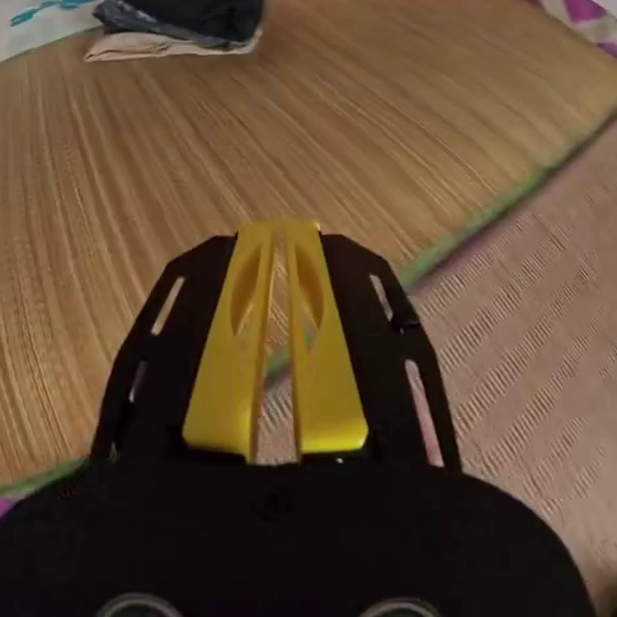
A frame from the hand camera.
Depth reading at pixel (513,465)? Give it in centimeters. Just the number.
35.4
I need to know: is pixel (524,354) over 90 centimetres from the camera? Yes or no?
No.
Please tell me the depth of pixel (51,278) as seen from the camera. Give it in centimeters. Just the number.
36.8
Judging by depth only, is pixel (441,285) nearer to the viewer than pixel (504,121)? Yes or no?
Yes.
